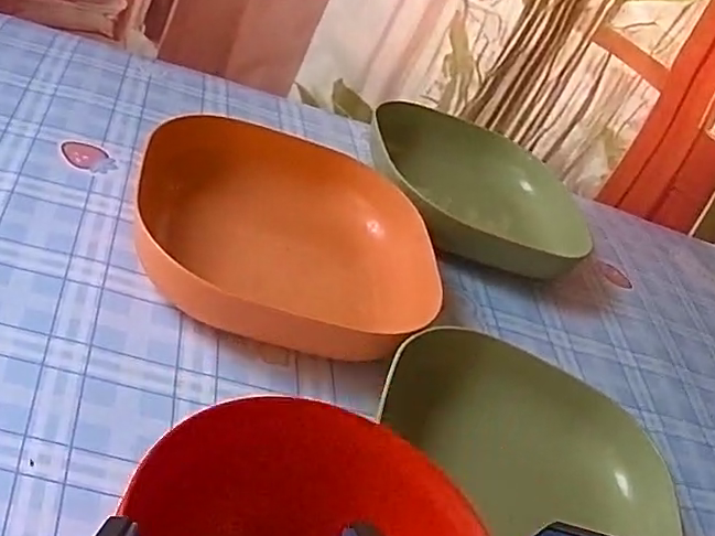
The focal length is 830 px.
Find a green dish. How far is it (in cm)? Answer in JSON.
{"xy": [437, 147], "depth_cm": 51.6}
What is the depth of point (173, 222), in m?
0.372
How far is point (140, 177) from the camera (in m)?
0.342
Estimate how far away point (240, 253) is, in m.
0.379
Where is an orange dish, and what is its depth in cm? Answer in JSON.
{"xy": [272, 237], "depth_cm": 39.5}
